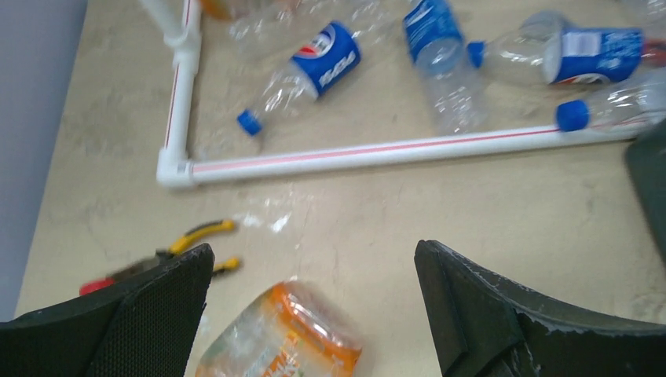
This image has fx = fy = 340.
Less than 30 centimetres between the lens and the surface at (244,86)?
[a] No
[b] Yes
[a] No
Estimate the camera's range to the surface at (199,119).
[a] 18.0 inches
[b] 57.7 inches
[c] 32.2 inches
[a] 18.0 inches
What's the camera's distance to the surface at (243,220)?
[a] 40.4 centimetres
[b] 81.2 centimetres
[a] 40.4 centimetres
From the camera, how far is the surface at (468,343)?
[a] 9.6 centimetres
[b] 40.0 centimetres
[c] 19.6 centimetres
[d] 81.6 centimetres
[a] 9.6 centimetres
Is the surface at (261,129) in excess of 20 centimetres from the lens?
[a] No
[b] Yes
[b] Yes
